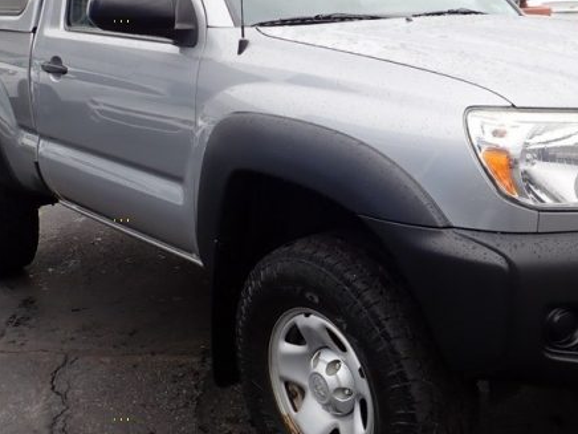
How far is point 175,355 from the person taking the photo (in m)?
3.55

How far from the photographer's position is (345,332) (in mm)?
2139

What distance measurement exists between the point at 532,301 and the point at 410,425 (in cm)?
47

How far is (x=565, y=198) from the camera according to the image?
184 centimetres

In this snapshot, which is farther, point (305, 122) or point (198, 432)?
point (198, 432)

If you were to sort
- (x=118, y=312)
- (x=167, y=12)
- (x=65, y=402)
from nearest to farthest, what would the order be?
(x=167, y=12) < (x=65, y=402) < (x=118, y=312)

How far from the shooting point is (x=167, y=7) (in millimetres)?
2649

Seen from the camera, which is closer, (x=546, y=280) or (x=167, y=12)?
(x=546, y=280)

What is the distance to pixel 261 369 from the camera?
2.50 meters

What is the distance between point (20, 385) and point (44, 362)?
0.65 ft

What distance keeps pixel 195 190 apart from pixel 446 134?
3.54ft

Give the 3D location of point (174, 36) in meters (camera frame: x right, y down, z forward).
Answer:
(-0.40, -0.63, 2.71)

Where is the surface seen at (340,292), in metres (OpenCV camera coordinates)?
(0.14, 0.20, 2.11)

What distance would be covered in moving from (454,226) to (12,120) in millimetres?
2655

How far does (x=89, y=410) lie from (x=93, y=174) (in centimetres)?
92

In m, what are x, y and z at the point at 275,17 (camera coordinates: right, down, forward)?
(-0.05, -0.70, 2.70)

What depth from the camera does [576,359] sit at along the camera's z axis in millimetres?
1870

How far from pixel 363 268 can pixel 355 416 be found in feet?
1.49

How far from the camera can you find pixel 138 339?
3.74m

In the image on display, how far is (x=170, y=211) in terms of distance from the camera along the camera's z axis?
288cm

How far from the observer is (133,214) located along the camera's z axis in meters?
3.13

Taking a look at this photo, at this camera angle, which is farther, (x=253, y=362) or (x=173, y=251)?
(x=173, y=251)

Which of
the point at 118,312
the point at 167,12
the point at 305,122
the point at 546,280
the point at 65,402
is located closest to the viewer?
the point at 546,280
